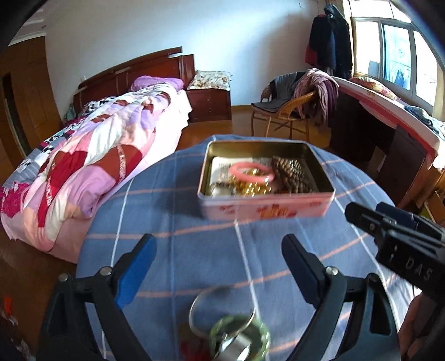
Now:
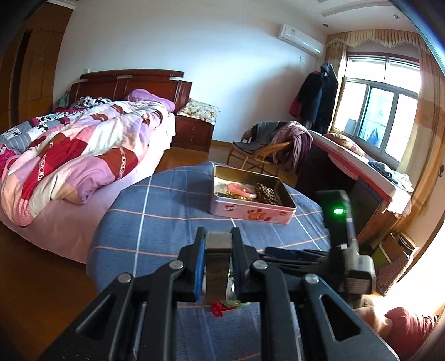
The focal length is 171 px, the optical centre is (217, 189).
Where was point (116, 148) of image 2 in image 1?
[114, 148]
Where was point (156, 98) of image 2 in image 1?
[160, 79]
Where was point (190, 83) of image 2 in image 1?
[192, 55]
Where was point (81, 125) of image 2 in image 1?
[80, 134]
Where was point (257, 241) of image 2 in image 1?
[273, 258]
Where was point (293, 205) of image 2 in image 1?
[330, 187]
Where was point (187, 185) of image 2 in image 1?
[176, 179]
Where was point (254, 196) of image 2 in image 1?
[271, 177]
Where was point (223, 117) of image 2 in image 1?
[237, 79]
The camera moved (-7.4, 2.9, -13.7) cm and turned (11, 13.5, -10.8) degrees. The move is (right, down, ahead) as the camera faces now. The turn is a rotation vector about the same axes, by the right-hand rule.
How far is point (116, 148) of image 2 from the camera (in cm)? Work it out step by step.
Same point in image 1: (114, 148)
Lens distortion: too large to triangulate
Estimated depth ≈ 63.9 cm
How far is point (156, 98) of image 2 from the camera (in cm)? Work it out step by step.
Same point in image 1: (160, 79)
Lens distortion: too large to triangulate
Estimated depth ≈ 177.1 cm
